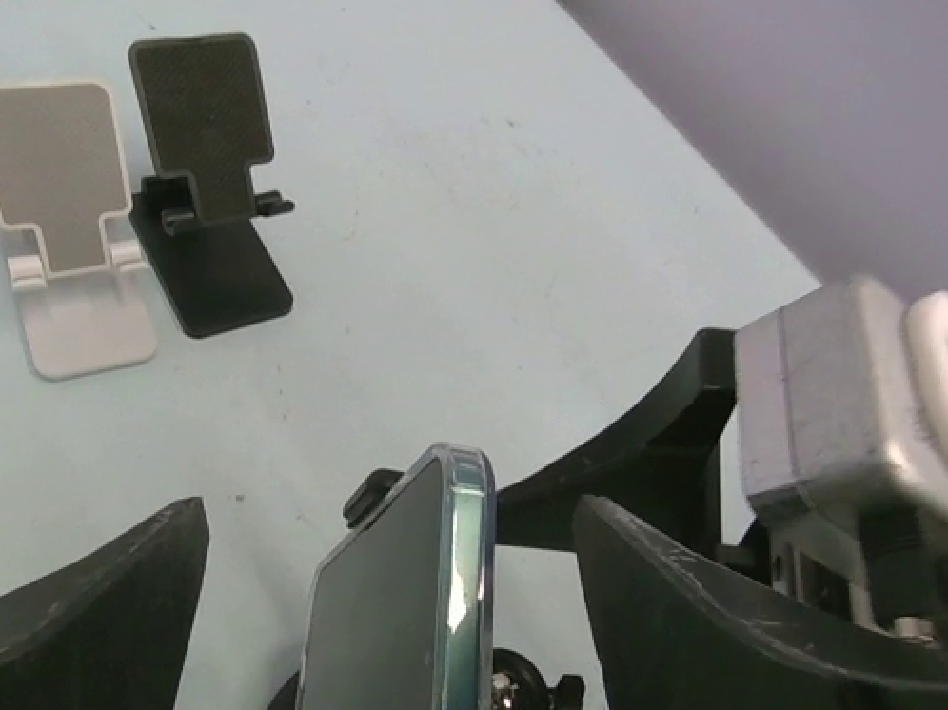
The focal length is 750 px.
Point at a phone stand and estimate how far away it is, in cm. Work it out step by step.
Pixel: (198, 84)
Opposite edges: (200, 38), (220, 332)
Size in pixels = √((220 − 200)² + (332 − 38)²) = 295 px
Actual size ≈ 15.7 cm
Distance = focal length × actual size ÷ size in pixels = 750 × 15.7 ÷ 295 = 39.9 cm
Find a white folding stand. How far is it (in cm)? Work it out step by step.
Pixel: (52, 141)
Opposite edges: (38, 85), (99, 370)
Size in pixels = √((99 − 38)² + (370 − 85)²) = 291 px
Actual size ≈ 14.4 cm
Distance = focal length × actual size ÷ size in pixels = 750 × 14.4 ÷ 291 = 37.1 cm
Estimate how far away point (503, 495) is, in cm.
25.4
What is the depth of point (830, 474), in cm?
10.8
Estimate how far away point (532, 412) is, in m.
0.473
